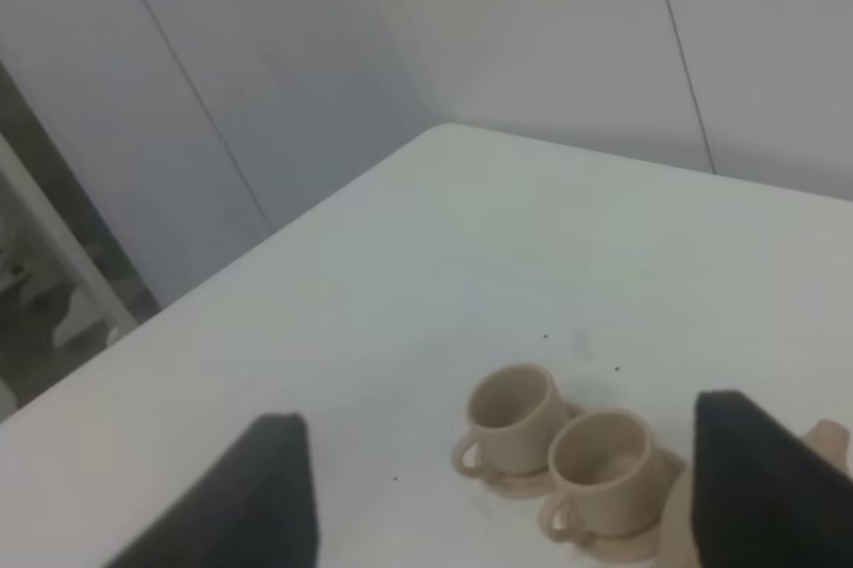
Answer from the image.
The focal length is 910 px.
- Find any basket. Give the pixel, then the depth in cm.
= Basket not found.
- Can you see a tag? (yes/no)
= No.
